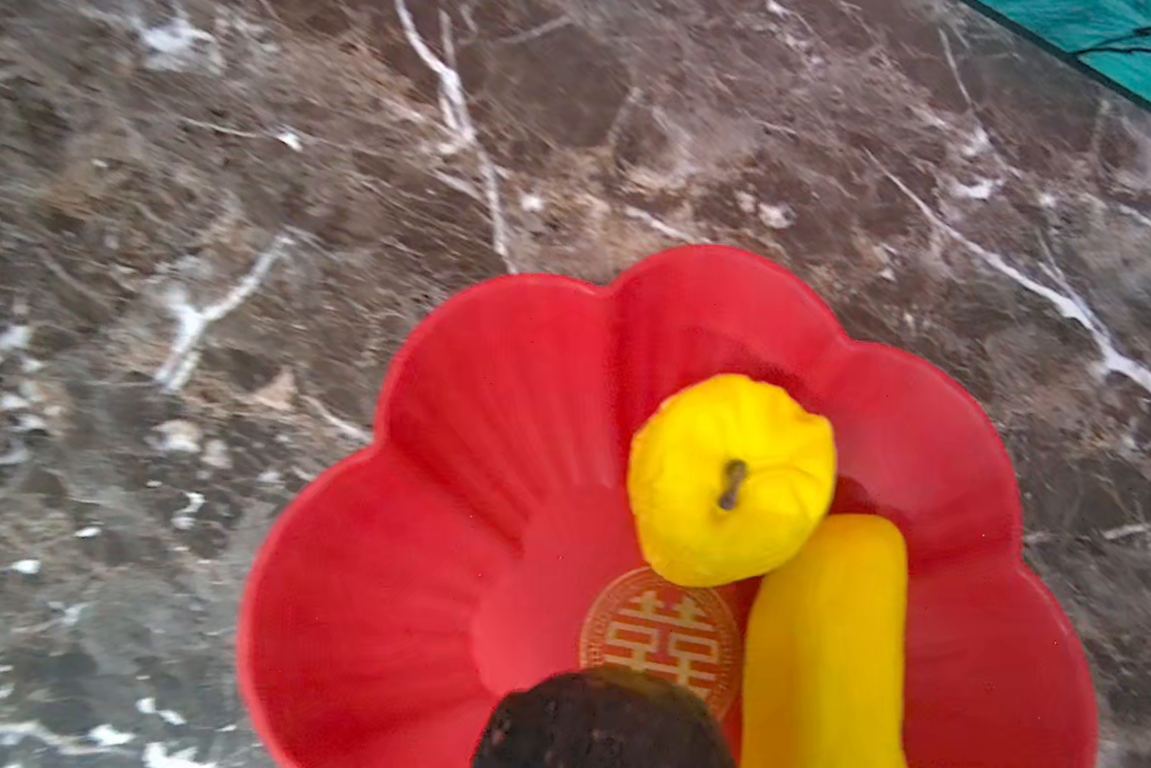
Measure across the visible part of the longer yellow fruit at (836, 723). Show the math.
Real size ≈ 4.9 cm
Opposite edges: (744, 723), (902, 723)
Size in the image = 902 - 744 = 158 px
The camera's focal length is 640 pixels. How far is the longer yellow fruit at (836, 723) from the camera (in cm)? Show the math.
Distance from the camera = focal length × real size / size in the image = 640 × 4.9 / 158 = 19.8 cm
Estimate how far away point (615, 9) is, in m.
0.304
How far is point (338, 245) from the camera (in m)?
0.256
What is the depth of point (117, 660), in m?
0.211
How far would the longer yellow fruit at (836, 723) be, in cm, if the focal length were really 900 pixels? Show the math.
Distance from the camera = focal length × real size / size in the image = 900 × 4.9 / 158 = 27.9 cm
